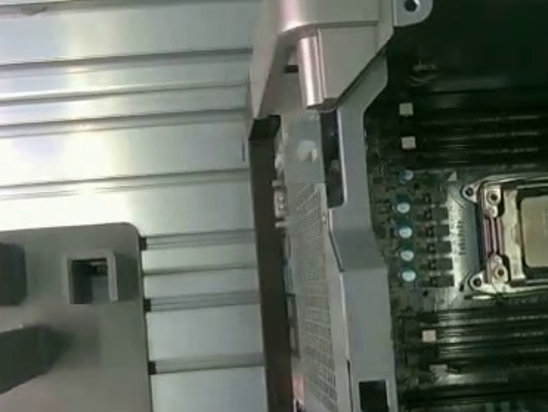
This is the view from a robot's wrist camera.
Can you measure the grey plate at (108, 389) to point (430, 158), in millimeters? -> ~246 mm
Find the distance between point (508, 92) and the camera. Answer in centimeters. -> Somewhere near 38.7 cm.
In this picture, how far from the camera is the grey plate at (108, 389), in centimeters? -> 34.7 cm.
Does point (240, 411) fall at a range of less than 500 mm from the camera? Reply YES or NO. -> YES
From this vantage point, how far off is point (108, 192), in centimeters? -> About 37.0 cm.
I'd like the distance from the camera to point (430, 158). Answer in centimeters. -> I'd say 37.6 cm.
